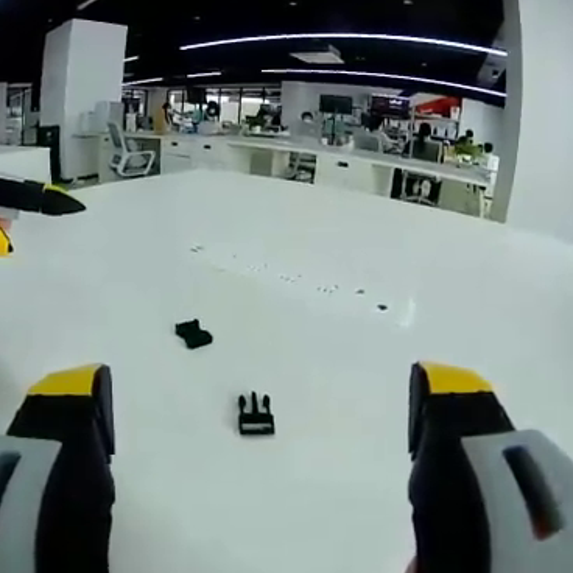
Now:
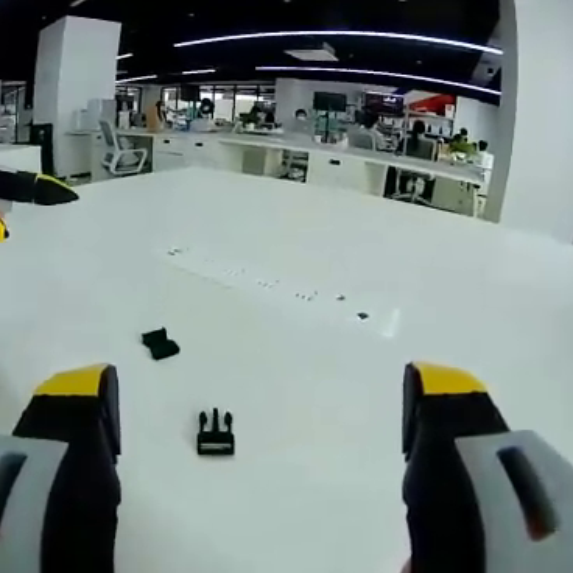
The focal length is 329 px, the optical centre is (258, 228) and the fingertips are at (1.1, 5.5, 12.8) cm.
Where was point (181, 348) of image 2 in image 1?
[214, 337]
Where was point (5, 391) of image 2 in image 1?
[11, 390]
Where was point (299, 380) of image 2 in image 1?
[327, 366]
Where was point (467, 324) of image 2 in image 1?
[477, 317]
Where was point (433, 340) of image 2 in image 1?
[446, 331]
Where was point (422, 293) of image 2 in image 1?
[434, 288]
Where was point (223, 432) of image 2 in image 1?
[262, 413]
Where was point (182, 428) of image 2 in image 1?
[221, 413]
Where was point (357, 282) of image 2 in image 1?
[369, 279]
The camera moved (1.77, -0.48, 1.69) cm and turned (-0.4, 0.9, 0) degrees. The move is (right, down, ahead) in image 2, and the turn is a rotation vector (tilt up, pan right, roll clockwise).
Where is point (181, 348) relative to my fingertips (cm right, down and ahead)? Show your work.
Match in image 1: (214, 337)
Lens distortion: too large to triangulate
Depth by eye ≈ 22.5 cm
Right of the camera ≈ -5.7 cm
Down from the camera ≈ 8.8 cm
From the fingertips = (right, down, depth) − fingertips = (-5.7, 8.8, 22.5) − (1.1, 5.5, 12.8) = (-6.8, 3.3, 9.7) cm
If I closed now, would that point be between the fingertips? no
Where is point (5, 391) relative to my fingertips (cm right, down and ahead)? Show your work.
Match in image 1: (11, 390)
Lens distortion: too large to triangulate
Depth by eye ≈ 14.6 cm
Right of the camera ≈ -16.5 cm
Down from the camera ≈ 10.7 cm
From the fingertips = (right, down, depth) − fingertips = (-16.5, 10.7, 14.6) − (1.1, 5.5, 12.8) = (-17.6, 5.2, 1.8) cm
If I closed now, would that point be between the fingertips? no
